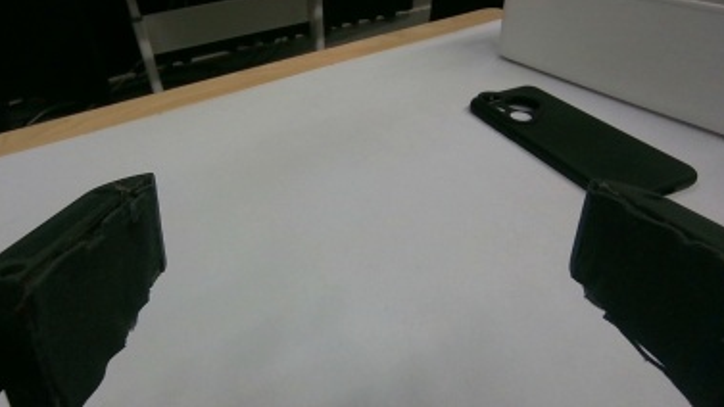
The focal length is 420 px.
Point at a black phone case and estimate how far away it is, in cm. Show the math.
Location: (586, 148)
Opposite edges: (478, 96), (668, 193)
Size in pixels = √((668 − 478)² + (193 − 96)²) = 213 px
Real size ≈ 16.1 cm
Distance = focal length × real size ÷ size in pixels = 420 × 16.1 ÷ 213 = 31.7 cm
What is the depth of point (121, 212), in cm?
7.4
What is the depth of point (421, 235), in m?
0.26
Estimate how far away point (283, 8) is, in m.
1.83
